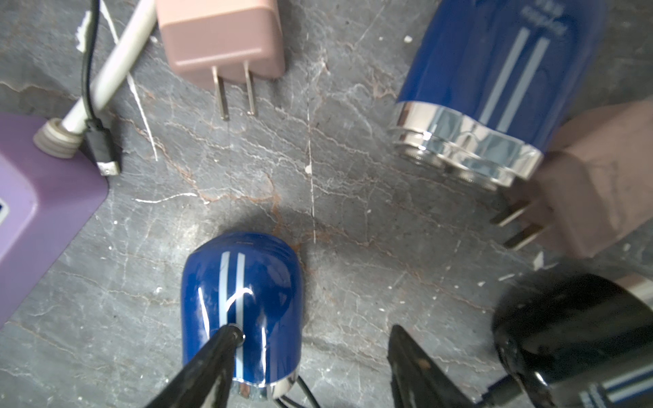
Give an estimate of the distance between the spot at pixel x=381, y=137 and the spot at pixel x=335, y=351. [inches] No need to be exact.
It's about 4 in.
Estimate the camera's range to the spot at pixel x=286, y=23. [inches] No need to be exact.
Its depth is about 4 in.
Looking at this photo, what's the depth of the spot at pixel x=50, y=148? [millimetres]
99 mm from the camera.
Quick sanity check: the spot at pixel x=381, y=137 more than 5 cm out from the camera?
Yes
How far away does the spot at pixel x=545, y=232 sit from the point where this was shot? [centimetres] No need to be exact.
The camera is 10 cm from the spot at pixel x=545, y=232.
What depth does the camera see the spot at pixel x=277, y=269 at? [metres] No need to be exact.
Roughly 0.10 m.
